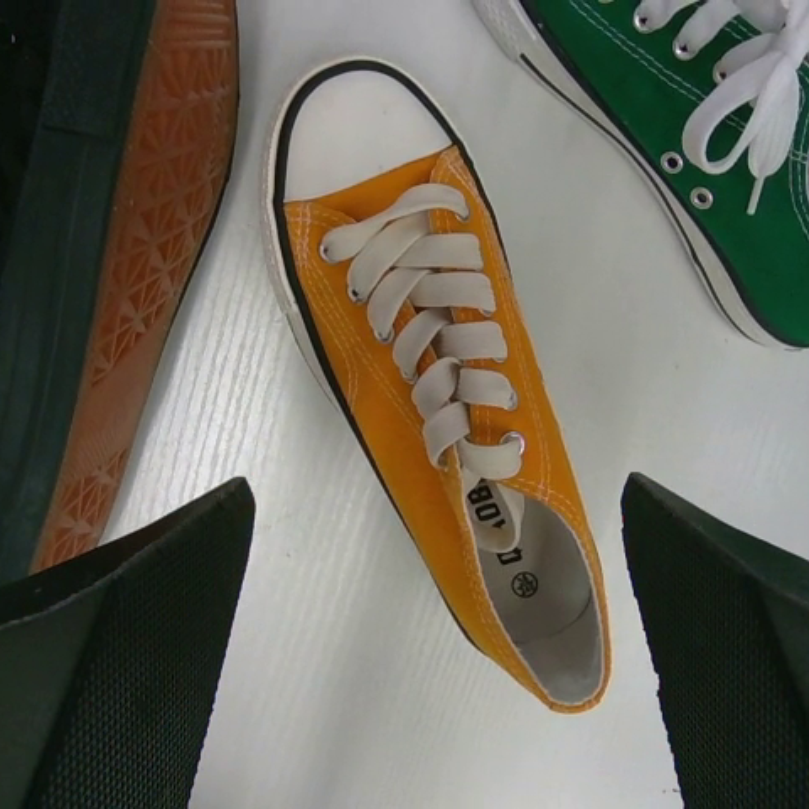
* **length estimate for the orange shoe seen at (390, 268):** 9.1 in
* **width across the orange shoe seen at (390, 268):** 2.9 in
